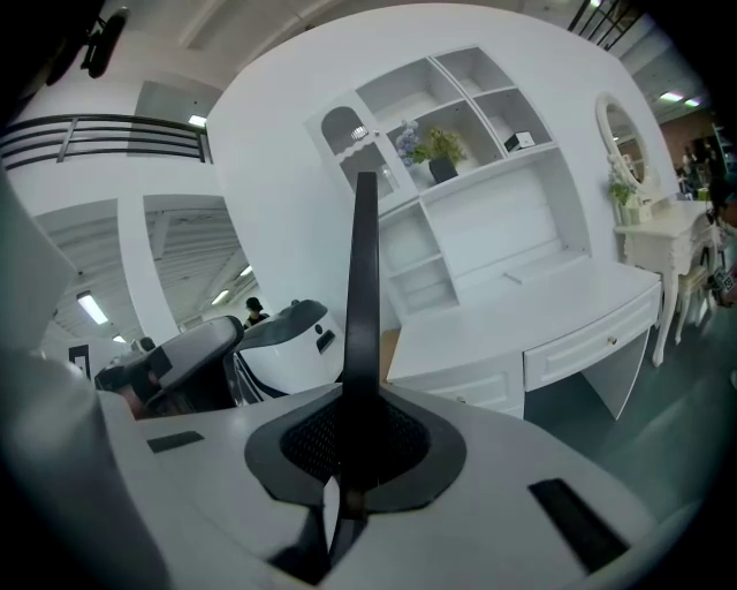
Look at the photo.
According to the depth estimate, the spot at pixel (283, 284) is 134.7 cm from the camera.
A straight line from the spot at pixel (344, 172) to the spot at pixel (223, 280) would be 473.2 cm long.
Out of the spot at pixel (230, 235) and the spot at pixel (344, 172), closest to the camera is the spot at pixel (344, 172).
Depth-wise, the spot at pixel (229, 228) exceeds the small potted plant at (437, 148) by 144.9 cm.
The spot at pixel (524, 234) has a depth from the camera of 71.5 cm.
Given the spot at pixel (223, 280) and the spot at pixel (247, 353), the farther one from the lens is the spot at pixel (223, 280).
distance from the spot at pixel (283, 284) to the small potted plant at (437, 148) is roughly 136.1 cm
